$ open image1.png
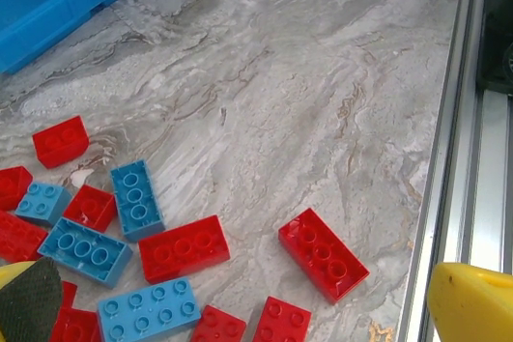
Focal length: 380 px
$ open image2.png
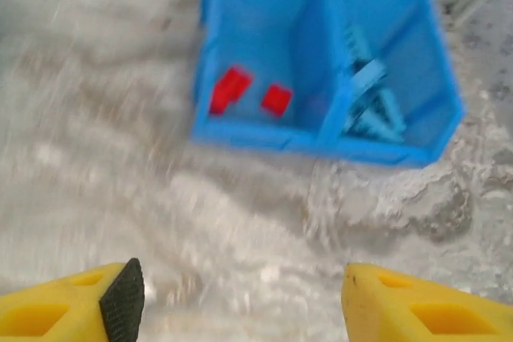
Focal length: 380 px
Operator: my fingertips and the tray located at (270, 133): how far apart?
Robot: 33.4 centimetres.
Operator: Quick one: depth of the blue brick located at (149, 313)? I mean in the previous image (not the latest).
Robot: 25.1 centimetres.
